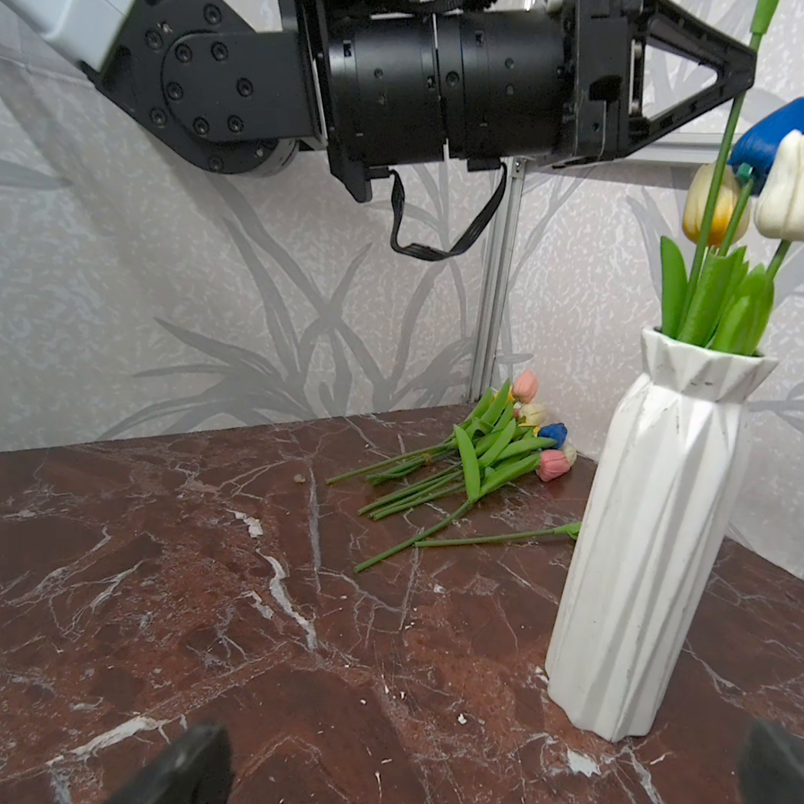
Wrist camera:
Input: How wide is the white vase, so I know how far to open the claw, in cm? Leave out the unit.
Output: 7.8
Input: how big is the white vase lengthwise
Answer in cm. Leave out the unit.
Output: 23.8
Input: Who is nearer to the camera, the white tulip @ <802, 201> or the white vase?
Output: white tulip
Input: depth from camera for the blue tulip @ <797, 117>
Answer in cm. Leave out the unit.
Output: 25.1
